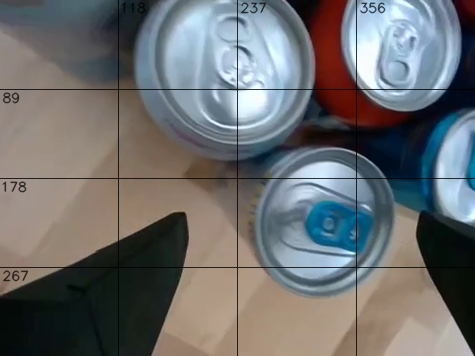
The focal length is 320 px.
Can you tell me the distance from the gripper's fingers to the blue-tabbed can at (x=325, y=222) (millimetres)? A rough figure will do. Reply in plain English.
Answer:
Looks like 9 millimeters.
